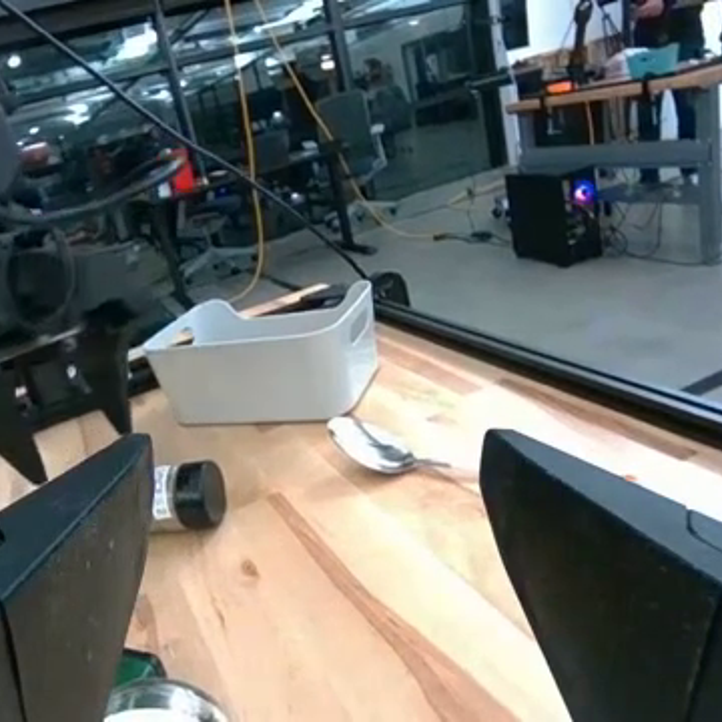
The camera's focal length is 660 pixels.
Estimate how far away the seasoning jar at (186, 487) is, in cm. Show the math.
True size ~ 4.2 cm
Endpoints: (185, 463), (189, 527)
Apparent size = sqrt((189 - 185)**2 + (527 - 463)**2) = 64 px
Distance = focal length * true size / apparent size = 660 * 4.2 / 64 = 43.3 cm
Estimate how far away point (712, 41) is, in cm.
287.9
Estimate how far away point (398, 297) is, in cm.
81.0
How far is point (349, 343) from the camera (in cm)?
54.1
